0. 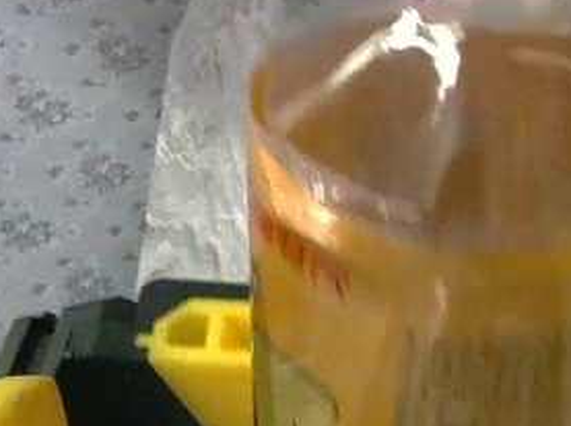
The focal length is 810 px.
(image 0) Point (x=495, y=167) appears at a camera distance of 99 millimeters.
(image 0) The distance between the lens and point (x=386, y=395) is 118 millimeters.
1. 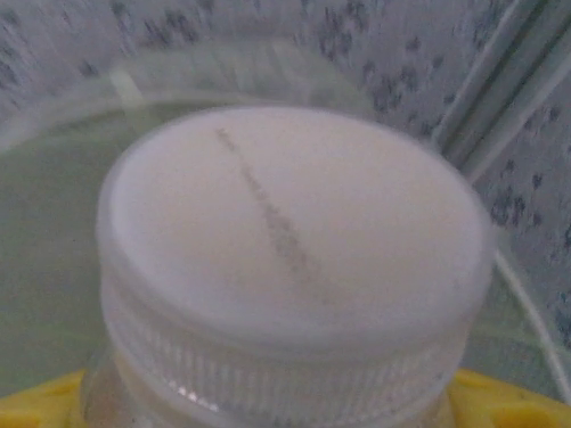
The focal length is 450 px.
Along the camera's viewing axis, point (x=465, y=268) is 68 millimeters out.
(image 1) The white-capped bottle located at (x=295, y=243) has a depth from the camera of 66 millimeters.
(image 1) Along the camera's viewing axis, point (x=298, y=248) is 66 millimeters out.
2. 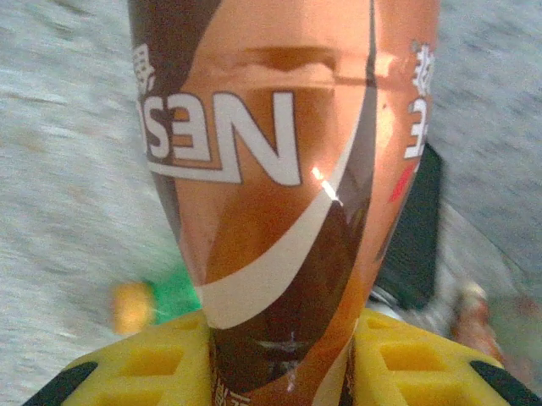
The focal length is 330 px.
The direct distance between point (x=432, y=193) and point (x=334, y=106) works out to 382 millimeters.
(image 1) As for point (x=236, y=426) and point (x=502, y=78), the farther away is point (x=502, y=78).
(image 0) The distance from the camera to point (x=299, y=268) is 112 millimeters.
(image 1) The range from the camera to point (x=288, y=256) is 65 millimeters.
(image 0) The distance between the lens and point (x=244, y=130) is 611 millimeters.
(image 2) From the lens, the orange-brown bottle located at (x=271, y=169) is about 53 millimeters away.
